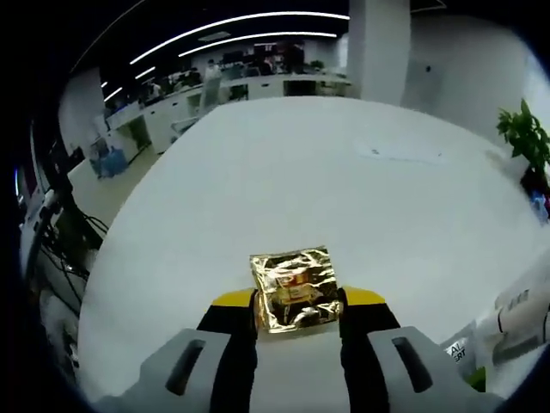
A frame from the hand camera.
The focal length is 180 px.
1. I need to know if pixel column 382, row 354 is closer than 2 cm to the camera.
No
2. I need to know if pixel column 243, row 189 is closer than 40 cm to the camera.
Yes
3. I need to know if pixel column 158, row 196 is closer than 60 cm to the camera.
Yes
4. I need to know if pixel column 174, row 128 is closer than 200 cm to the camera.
Yes
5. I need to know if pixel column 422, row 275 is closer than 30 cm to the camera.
Yes
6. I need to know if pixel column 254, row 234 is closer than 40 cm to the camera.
Yes
